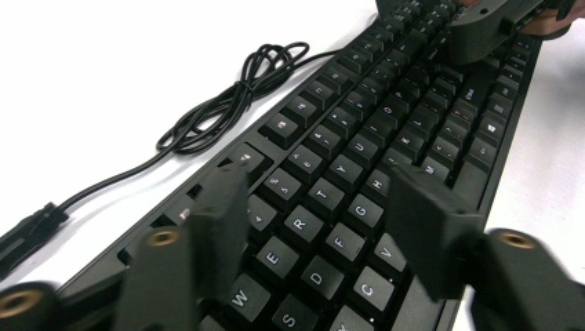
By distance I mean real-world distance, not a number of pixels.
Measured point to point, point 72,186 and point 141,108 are 0.060 meters apart.
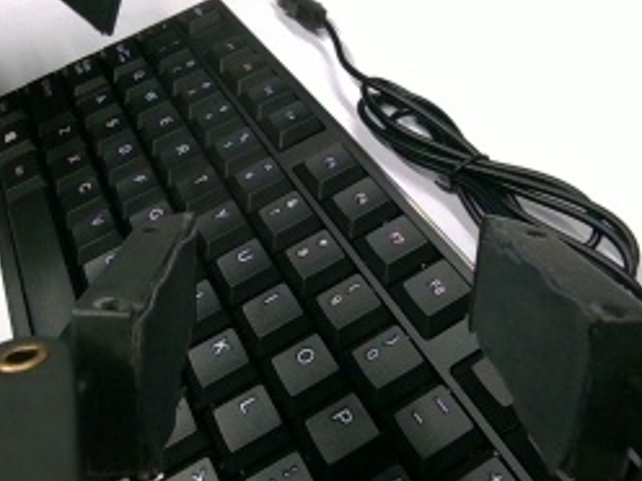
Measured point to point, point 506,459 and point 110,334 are 0.100 meters apart.
